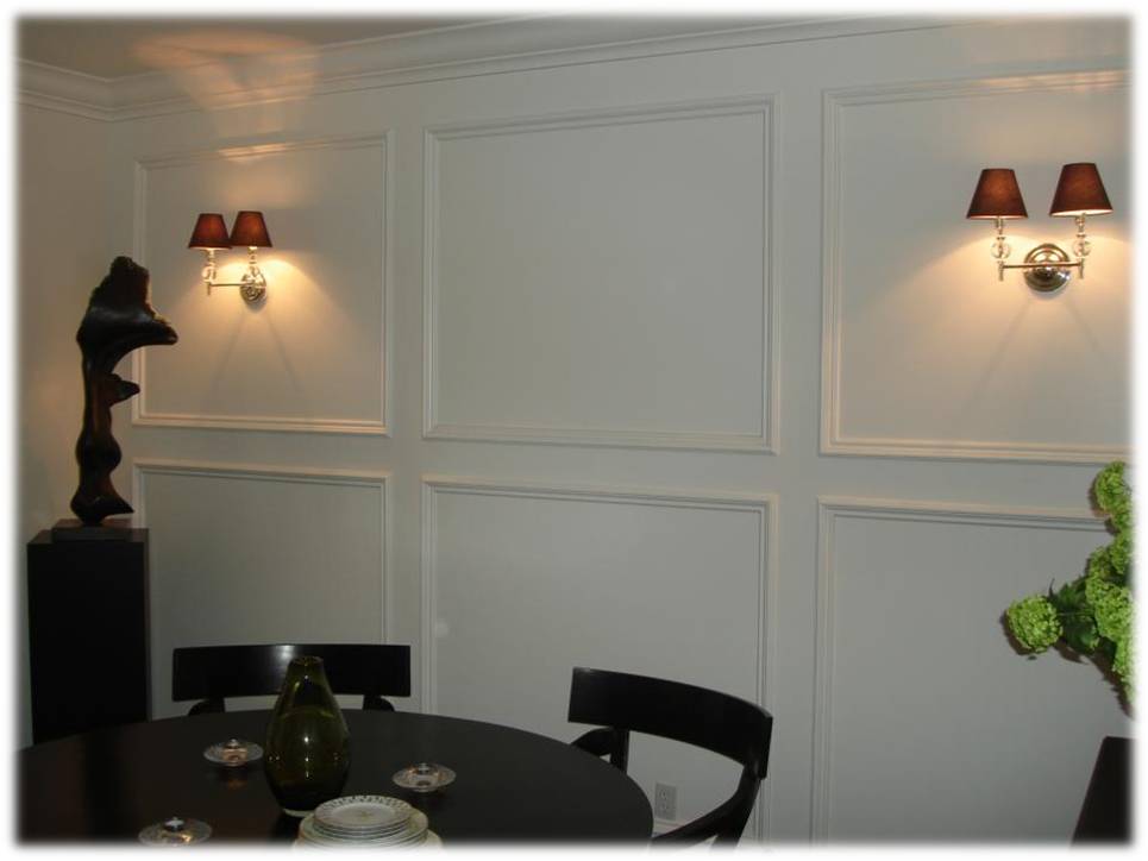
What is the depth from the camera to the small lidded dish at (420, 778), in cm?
210.4
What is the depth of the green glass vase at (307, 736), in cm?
192.7
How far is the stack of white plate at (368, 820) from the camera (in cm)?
180.1
